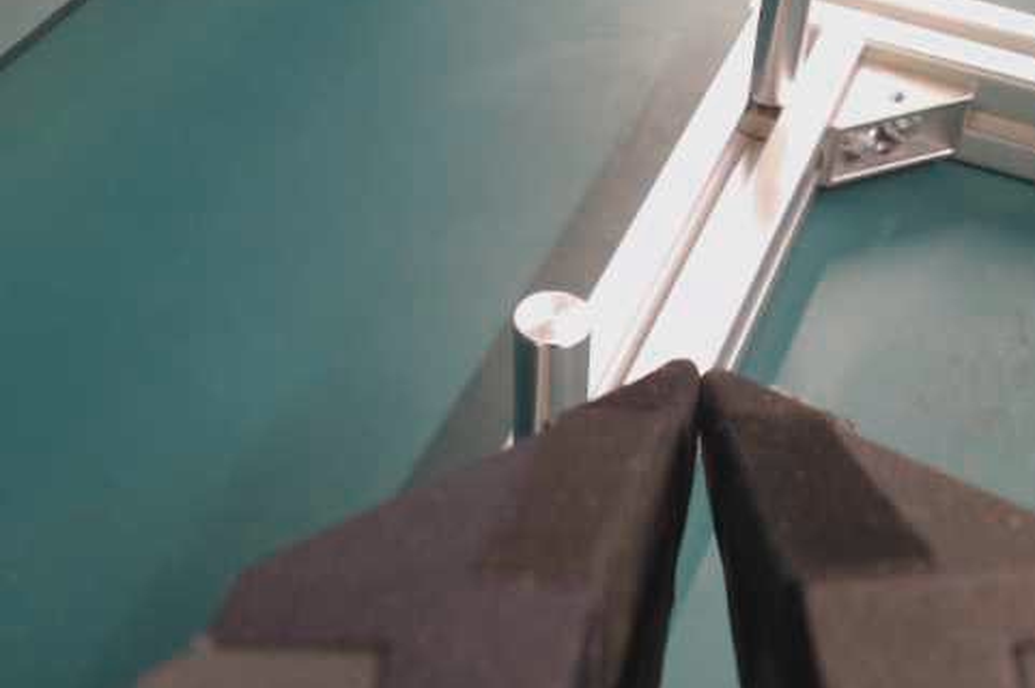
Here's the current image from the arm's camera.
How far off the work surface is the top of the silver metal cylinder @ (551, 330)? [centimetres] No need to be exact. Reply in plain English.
Measured up from the work surface, the highest point of the silver metal cylinder @ (551, 330) is at 8 cm.
